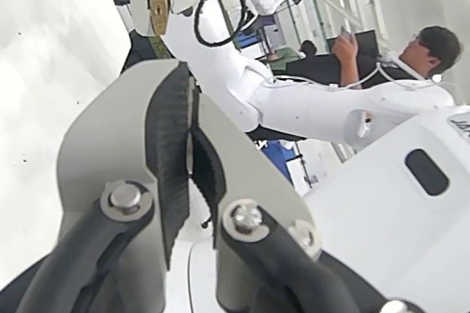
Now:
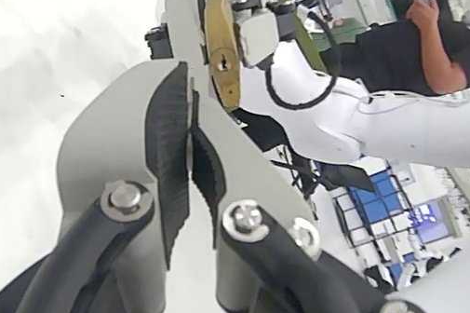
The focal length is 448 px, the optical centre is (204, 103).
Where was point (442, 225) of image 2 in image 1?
hidden
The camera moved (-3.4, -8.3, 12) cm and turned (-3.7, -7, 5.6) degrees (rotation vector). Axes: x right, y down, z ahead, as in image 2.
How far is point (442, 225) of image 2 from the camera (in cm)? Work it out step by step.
In image 1: hidden, so can't triangulate
Depth ≈ 497.3 cm
